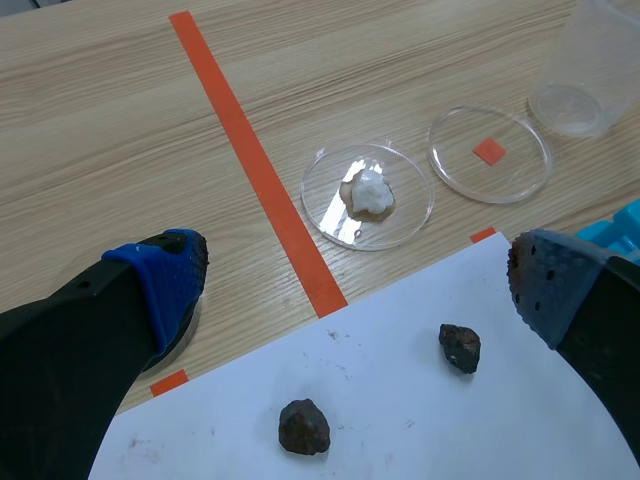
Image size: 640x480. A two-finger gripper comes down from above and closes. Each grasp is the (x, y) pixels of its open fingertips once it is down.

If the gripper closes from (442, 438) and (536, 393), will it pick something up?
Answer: No

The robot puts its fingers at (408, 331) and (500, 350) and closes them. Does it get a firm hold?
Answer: Yes

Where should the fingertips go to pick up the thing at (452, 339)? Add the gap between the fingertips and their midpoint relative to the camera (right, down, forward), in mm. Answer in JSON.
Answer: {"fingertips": [[418, 349], [489, 352]], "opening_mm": 41, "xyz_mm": [75, 59, 224]}

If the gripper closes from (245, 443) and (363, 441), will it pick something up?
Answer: Yes

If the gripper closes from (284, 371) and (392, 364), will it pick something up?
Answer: No

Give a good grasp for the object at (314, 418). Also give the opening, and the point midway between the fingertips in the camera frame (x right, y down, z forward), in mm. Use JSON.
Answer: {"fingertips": [[259, 449], [344, 408]], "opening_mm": 48, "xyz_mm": [-11, 94, 204]}

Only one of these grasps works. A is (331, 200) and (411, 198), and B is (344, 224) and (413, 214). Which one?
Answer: A

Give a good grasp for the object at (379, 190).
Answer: [[335, 187], [406, 202]]

